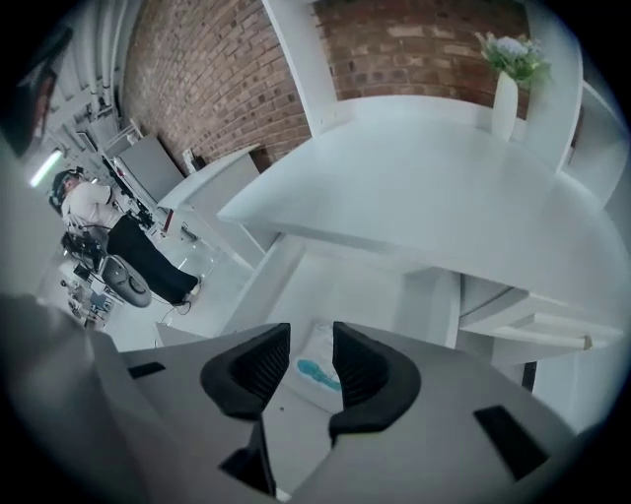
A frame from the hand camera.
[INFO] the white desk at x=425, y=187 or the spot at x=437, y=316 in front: the white desk at x=425, y=187
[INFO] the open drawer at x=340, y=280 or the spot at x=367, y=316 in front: the spot at x=367, y=316
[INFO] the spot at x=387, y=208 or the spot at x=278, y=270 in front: the spot at x=387, y=208
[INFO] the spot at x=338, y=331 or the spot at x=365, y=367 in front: the spot at x=365, y=367
